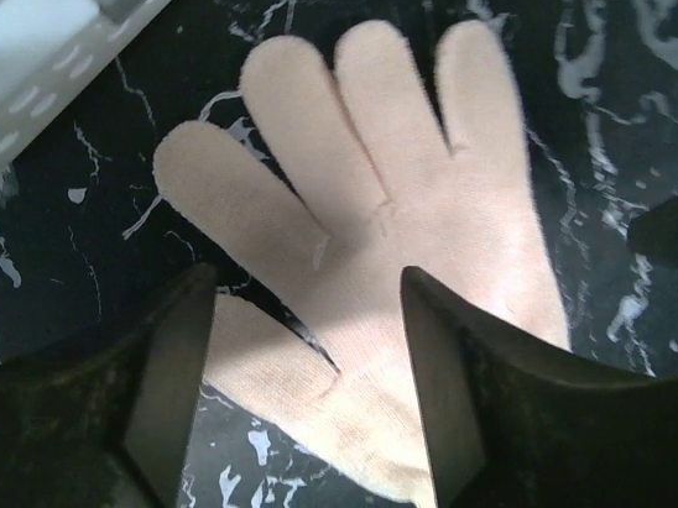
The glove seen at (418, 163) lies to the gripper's right.
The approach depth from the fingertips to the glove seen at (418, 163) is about 43 millimeters.
